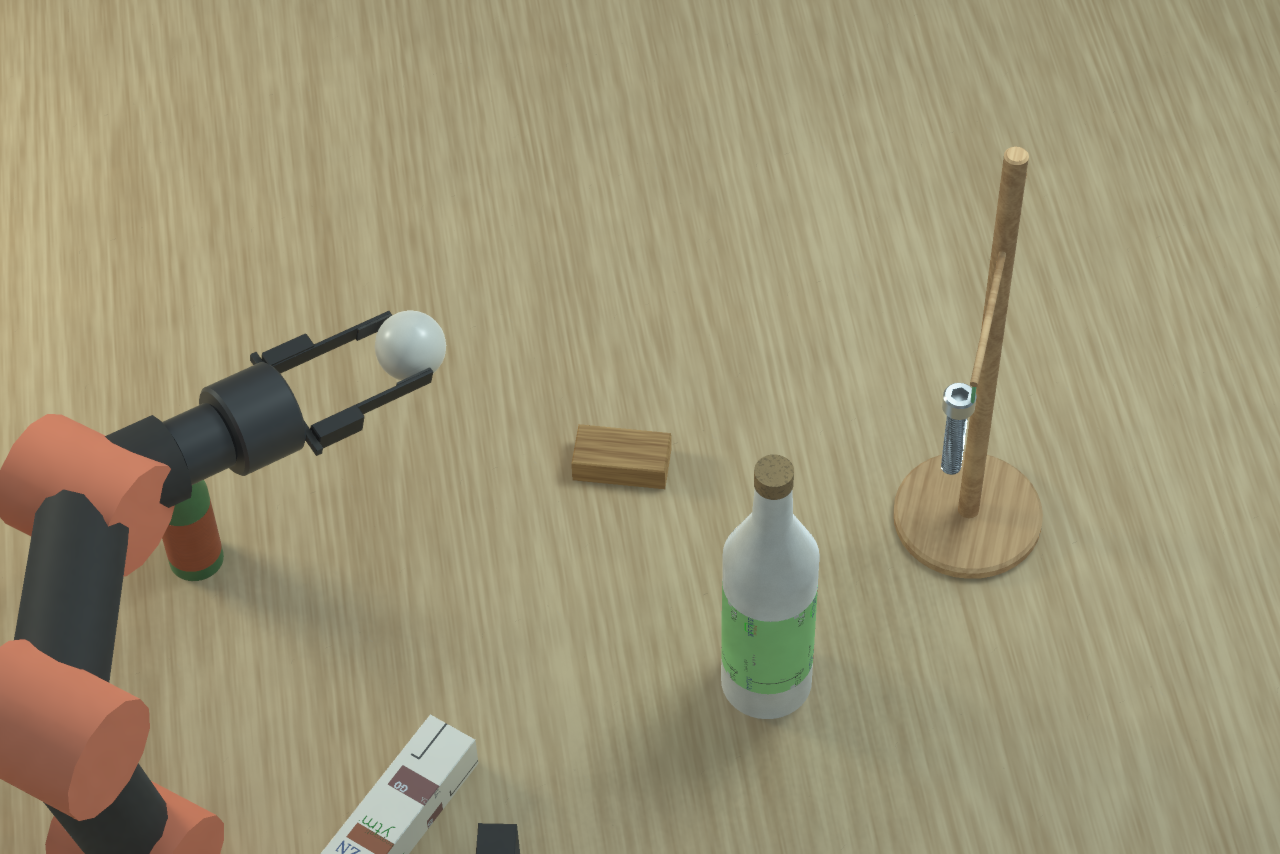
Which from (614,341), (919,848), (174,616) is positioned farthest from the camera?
(614,341)

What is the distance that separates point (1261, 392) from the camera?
250.6cm

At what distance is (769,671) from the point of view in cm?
225.3

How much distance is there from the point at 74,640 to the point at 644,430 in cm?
68.9

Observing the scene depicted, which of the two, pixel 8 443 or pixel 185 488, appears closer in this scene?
pixel 185 488

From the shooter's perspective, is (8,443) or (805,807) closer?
(805,807)

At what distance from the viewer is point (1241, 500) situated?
243.6 centimetres

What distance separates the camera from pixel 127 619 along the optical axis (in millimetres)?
2383

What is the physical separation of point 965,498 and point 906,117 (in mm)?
484

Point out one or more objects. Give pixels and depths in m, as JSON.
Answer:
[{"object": "bolt", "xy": [955, 425], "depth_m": 2.105}, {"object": "ball", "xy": [409, 344], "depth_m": 2.193}]

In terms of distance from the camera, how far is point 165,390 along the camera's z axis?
99.54 inches

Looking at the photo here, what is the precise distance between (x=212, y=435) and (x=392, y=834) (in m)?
0.354

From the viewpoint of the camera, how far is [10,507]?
2.078m

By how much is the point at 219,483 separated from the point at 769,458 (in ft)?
1.952

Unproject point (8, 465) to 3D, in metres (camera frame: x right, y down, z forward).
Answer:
(-0.468, 0.029, 2.070)

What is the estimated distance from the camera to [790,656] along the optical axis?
2241 millimetres

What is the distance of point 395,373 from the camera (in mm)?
2207

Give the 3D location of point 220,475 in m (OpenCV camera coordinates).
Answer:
(-0.371, 0.043, 2.471)
